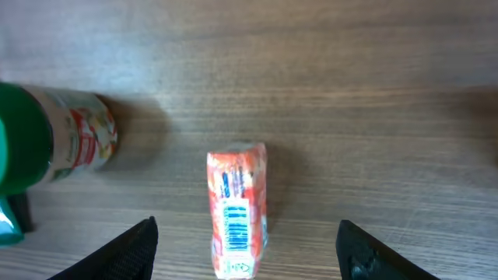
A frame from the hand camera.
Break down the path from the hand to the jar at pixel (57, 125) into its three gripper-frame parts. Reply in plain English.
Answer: Looks like 114 mm to the left, 16 mm up and 67 mm forward.
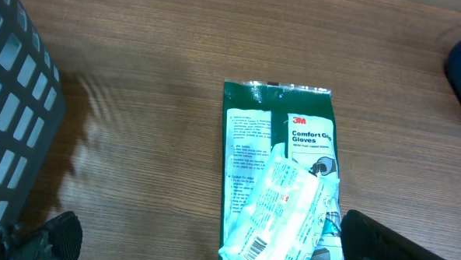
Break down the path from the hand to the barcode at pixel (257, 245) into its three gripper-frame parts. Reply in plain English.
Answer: Looks like 40 mm to the right, 114 mm down and 88 mm forward.
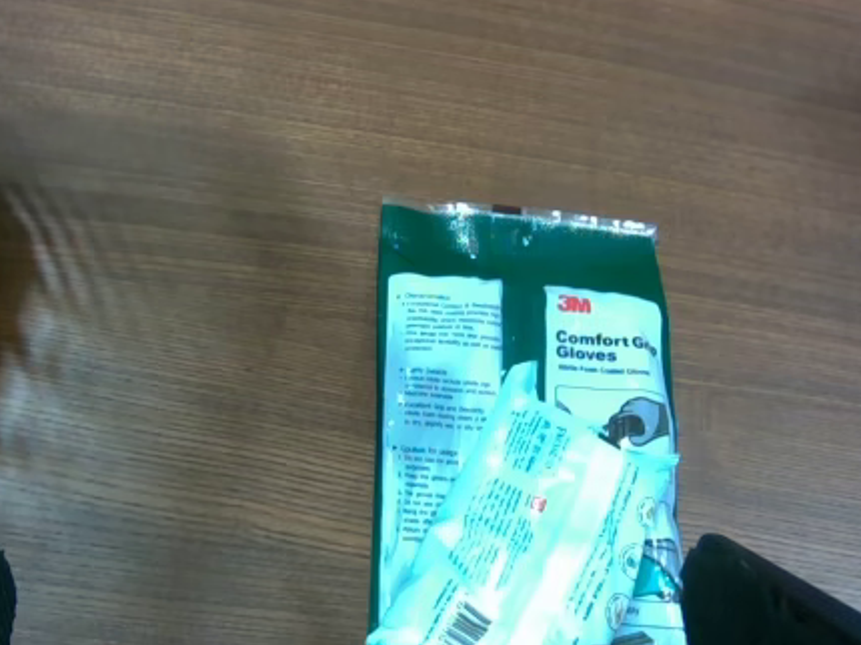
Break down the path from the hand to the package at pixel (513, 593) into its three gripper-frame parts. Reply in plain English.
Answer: Looks like 57 mm to the right, 106 mm down and 95 mm forward.
